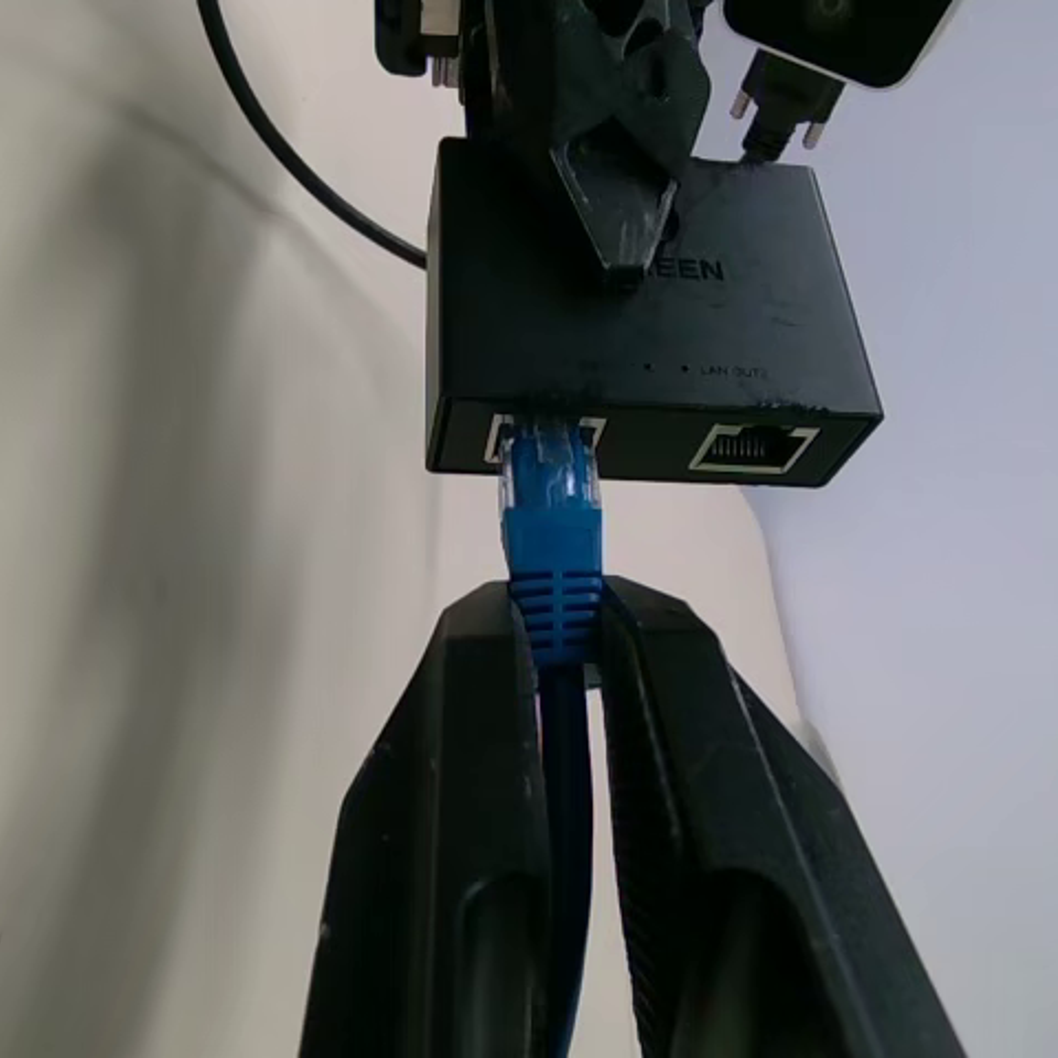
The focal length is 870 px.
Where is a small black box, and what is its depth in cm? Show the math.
Position in the image: (726, 373)
Opposite edges: (431, 305), (854, 321)
Span in pixels = sqrt((854 - 431)**2 + (321 - 305)**2) = 423 px
True span ~ 5.9 cm
Depth = focal length * true span / span in pixels = 870 * 5.9 / 423 = 12.1 cm
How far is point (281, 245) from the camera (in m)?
0.27
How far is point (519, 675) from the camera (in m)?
0.07
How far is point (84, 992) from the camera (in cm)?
13.5
